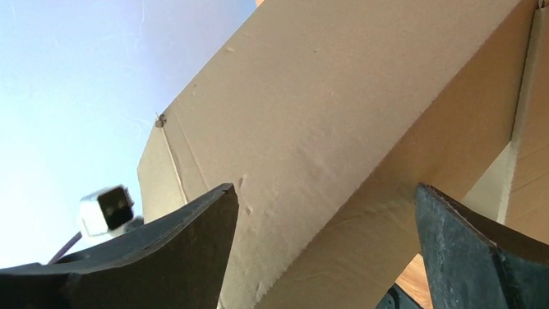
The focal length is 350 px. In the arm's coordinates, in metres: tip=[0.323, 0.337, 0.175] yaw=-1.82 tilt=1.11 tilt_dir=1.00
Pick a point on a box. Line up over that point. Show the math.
Box: pixel (349, 103)
Going straight down, the gripper lands at: (311, 193)
Error right in the image ≈ -0.018 m (as if seen from straight overhead; perspective puts the point's pixel right of the landing spot)
Error up in the image ≈ 0.027 m
Image right, in the arm's axes = (cos(yaw), sin(yaw)) = (cos(-1.82), sin(-1.82)) = (-0.247, -0.969)
Image up, in the arm's axes = (-sin(yaw), cos(yaw)) = (0.969, -0.247)
Move = error right × image right + error up × image up = -0.018 × (-0.247, -0.969) + 0.027 × (0.969, -0.247) = (0.031, 0.011) m
Target = tip + move = (0.323, 0.337) + (0.031, 0.011) = (0.354, 0.348) m
Length of the move = √(0.031² + 0.011²) = 0.033 m
Lined up before the move (within 0.02 m)? 0.033 ≥ 0.02, so no
